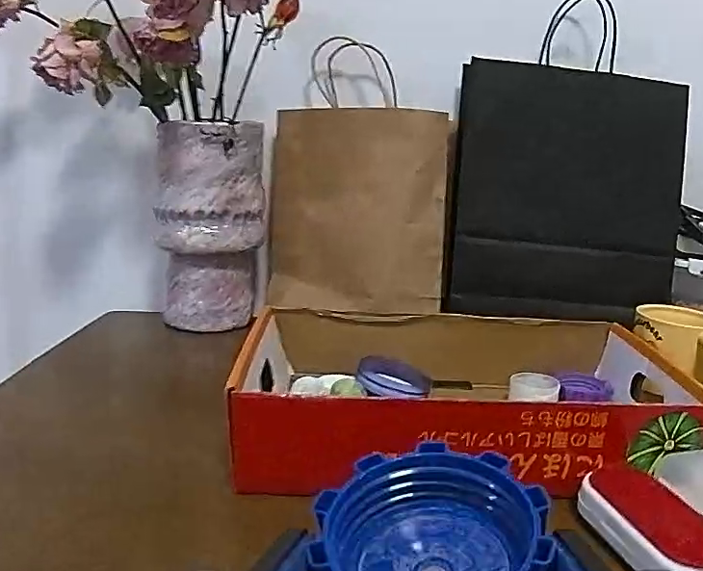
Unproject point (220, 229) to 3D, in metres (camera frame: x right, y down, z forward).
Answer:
(-0.146, -0.063, 0.791)

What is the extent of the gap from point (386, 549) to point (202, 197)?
0.674m

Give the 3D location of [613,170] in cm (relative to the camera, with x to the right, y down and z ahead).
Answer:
(28.4, -13.1, 74.9)

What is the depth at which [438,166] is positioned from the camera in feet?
2.661

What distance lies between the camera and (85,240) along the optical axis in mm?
933

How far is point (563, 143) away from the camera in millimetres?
752

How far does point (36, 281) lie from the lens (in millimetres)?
950

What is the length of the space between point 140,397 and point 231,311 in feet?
0.774

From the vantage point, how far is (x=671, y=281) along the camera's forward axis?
76.1 centimetres

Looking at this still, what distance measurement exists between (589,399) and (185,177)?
1.581ft

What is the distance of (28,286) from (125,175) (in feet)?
0.714

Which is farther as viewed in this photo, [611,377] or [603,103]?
[603,103]

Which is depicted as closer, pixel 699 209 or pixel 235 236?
pixel 235 236

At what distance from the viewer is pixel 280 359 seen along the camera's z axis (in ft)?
2.078

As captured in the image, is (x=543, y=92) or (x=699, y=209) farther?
(x=699, y=209)

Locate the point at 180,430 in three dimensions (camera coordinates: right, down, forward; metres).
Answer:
(-0.135, 0.111, 0.545)

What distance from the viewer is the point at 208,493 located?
44.5 centimetres

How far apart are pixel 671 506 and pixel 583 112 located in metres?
0.491

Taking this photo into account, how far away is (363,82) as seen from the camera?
0.863m

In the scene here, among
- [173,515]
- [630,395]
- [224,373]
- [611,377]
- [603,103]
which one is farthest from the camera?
[603,103]

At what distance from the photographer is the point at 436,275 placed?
81.3cm

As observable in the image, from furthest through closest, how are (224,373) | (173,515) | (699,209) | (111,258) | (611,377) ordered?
(111,258) → (699,209) → (224,373) → (611,377) → (173,515)

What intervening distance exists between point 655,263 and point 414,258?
27.3cm
